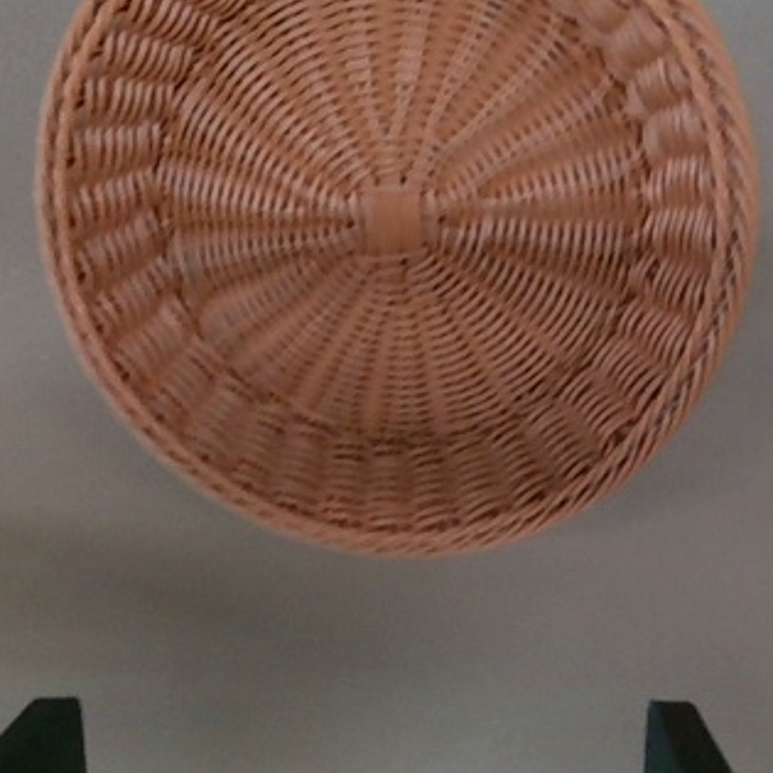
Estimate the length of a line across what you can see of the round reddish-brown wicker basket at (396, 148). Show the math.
True span ≈ 28.4 cm
Edges: (42, 191), (754, 191)
Apparent span = 754 - 42 = 712 px
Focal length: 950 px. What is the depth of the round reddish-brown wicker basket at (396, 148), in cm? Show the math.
Distance = focal length · true span / apparent span = 950 · 28.4 / 712 = 37.9 cm
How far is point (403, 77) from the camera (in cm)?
40.4
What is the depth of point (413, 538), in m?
0.434
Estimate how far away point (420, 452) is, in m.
0.460
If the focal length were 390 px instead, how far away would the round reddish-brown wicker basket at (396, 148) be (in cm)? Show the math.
Distance = focal length · true span / apparent span = 390 · 28.4 / 712 = 15.6 cm
